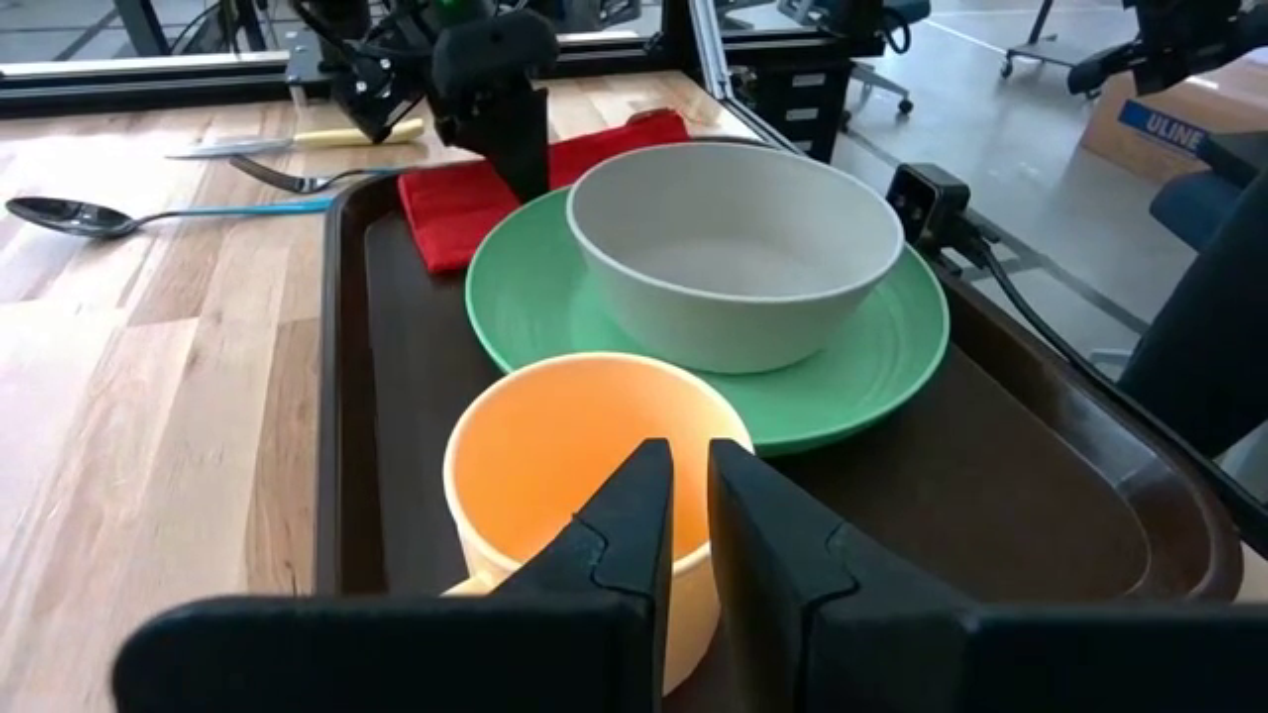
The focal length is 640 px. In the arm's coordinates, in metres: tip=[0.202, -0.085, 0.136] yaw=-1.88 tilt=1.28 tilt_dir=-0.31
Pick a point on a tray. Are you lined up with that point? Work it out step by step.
Tray: pixel (991, 466)
Where the gripper would land if lowered vertically: below the image
Gap right in the image ≈ 0.159 m
Gap up in the image ≈ 0.138 m
Image right, in the arm's axes = (cos(yaw), sin(yaw)) = (cos(-1.88), sin(-1.88)) = (-0.304, -0.953)
Image up, in the arm's axes = (-sin(yaw), cos(yaw)) = (0.953, -0.304)
Move = gap right * image right + gap up * image up = 0.159 * (-0.304, -0.953) + 0.138 * (0.953, -0.304) = (0.083, -0.193) m
Target = tip + move = (0.202, -0.085) + (0.083, -0.193) = (0.285, -0.278) m
Length of the move = sqrt(0.083^2 + (-0.193)^2) = 0.210 m
Lined up (within 0.02 m)? 0.210 >= 0.02, so no
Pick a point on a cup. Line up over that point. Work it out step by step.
Cup: pixel (575, 476)
Where the gripper would land if lowered vertically: below the image
Gap right in the image ≈ -0.031 m
Gap up in the image ≈ 0.085 m
Image right, in the arm's axes = (cos(yaw), sin(yaw)) = (cos(-1.88), sin(-1.88)) = (-0.304, -0.953)
Image up, in the arm's axes = (-sin(yaw), cos(yaw)) = (0.953, -0.304)
Move = gap right * image right + gap up * image up = -0.031 * (-0.304, -0.953) + 0.085 * (0.953, -0.304) = (0.090, 0.004) m
Target = tip + move = (0.202, -0.085) + (0.090, 0.004) = (0.292, -0.081) m
Length of the move = sqrt(0.090^2 + 0.004^2) = 0.090 m
Already lined up (within 0.02 m)? 0.090 >= 0.02, so no
